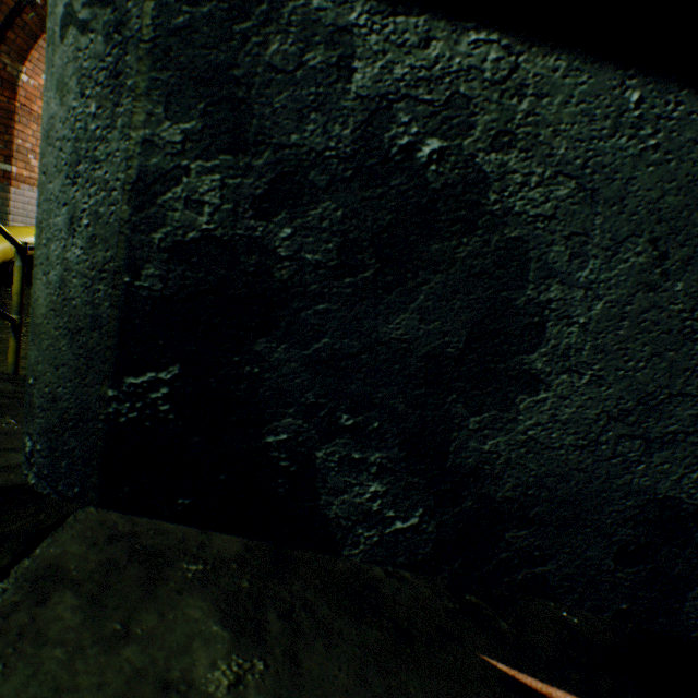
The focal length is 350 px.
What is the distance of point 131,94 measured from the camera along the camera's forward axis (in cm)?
51

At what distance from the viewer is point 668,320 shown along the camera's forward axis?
589 millimetres

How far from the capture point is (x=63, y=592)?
0.49m

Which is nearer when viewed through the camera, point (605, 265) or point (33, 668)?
point (33, 668)

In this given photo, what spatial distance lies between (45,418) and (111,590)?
0.32 metres

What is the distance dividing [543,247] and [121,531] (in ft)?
2.82

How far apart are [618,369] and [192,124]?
0.80m

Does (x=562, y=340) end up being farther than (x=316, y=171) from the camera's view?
Yes

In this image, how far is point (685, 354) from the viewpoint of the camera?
23.5 inches

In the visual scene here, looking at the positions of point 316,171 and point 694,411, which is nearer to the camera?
point 316,171

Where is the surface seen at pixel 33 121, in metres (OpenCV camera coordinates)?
(-4.44, -3.19, 4.90)

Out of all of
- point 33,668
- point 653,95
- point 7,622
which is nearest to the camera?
point 33,668

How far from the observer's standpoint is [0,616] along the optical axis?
0.44 meters

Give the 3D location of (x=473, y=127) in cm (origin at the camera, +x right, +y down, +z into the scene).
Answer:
(19, -33, 52)

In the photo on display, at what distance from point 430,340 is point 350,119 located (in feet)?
1.19

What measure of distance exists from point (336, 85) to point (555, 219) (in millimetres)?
392

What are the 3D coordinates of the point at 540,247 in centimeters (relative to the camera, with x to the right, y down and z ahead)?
(31, -16, 56)

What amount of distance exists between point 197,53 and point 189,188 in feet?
0.59

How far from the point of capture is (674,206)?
551 millimetres

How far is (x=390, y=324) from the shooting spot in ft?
1.92

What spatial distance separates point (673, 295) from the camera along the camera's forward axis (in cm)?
58

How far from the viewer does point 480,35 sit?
1.63 feet

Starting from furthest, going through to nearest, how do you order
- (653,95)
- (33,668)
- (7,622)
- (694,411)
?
(694,411)
(653,95)
(7,622)
(33,668)
